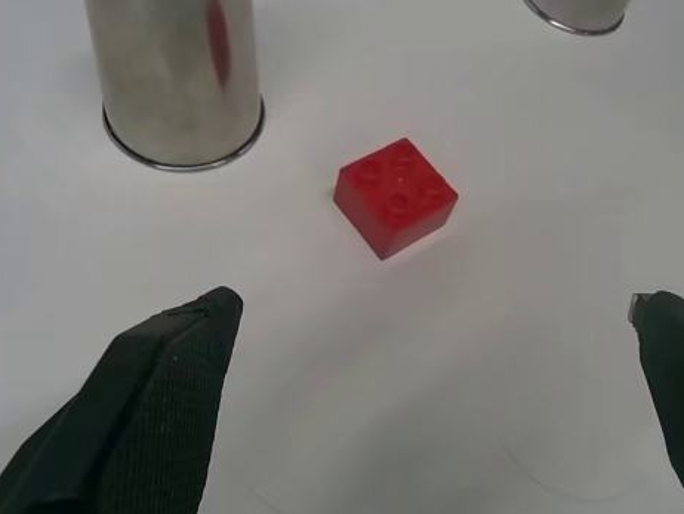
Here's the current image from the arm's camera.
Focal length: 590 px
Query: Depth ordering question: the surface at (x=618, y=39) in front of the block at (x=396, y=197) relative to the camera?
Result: nope
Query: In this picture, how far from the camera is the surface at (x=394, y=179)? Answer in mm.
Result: roughly 212 mm
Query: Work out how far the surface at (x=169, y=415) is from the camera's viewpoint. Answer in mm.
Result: roughly 73 mm
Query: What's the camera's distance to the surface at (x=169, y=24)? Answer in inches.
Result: roughly 7.1 in
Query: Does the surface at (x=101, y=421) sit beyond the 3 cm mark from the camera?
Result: yep
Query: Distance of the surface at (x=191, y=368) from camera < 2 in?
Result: nope
